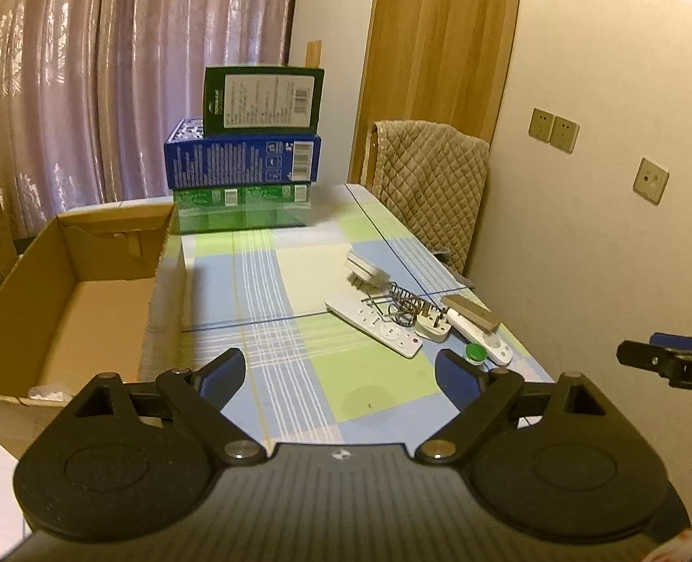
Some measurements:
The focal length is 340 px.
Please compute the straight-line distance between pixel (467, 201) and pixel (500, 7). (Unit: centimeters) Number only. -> 65.9
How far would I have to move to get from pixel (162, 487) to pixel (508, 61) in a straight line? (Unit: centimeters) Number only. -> 120.2
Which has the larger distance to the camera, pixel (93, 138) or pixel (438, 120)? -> pixel (93, 138)
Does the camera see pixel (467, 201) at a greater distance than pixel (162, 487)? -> yes
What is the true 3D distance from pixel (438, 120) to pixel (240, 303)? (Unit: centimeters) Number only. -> 76.1
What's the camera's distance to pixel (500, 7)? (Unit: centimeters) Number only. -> 68.1
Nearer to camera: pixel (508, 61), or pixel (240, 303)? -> pixel (240, 303)
